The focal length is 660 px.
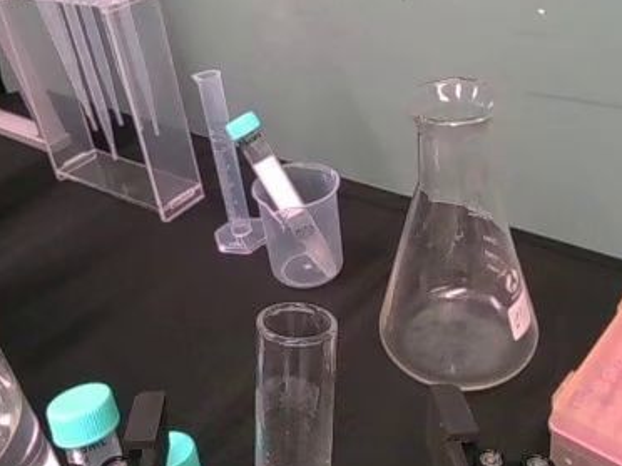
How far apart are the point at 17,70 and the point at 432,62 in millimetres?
443

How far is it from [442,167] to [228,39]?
0.708m

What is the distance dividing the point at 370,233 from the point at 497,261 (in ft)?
0.513

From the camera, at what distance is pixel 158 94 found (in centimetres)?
48.2

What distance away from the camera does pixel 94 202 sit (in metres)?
0.558

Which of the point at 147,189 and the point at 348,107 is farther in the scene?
the point at 348,107

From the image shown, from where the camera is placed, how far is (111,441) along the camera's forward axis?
21.3 cm

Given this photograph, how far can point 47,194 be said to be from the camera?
1.911ft

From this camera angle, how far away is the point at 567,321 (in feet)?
1.272

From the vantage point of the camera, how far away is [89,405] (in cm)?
20.7

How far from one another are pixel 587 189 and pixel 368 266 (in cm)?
36.2

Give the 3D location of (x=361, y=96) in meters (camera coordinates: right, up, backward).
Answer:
(0.064, 0.175, -0.834)

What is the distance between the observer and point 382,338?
1.241 ft

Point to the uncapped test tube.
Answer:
(295, 353)

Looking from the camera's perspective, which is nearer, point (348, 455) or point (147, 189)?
point (348, 455)

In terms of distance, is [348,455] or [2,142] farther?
[2,142]

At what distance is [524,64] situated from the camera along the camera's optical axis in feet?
2.201

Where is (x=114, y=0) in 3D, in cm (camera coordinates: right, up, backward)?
(-13.3, 15.7, -42.6)
